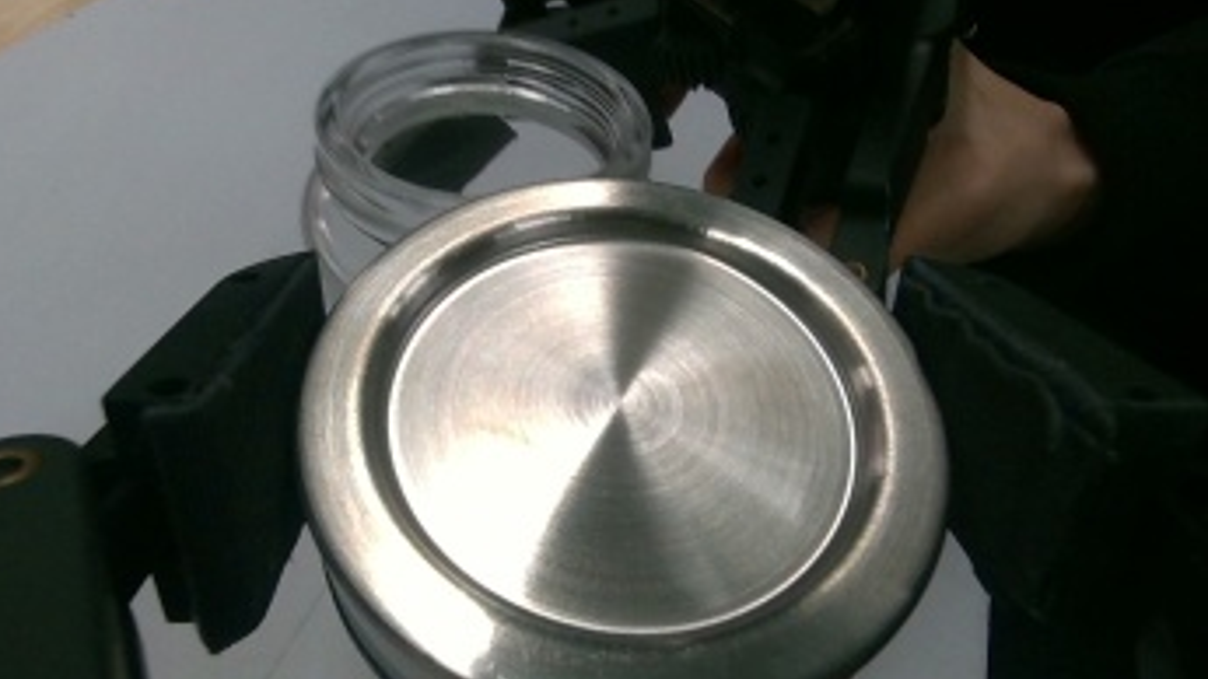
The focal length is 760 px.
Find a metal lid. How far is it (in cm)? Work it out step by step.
Location: (625, 470)
Edge pixels: (302, 453), (940, 453)
Size in pixels = 940 - 302 = 638 px
Real size ≈ 6.7 cm
Distance from the camera = focal length * real size / size in pixels = 760 * 6.7 / 638 = 8.0 cm
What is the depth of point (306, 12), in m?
0.428
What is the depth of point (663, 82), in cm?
18.1
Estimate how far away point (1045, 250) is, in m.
0.223
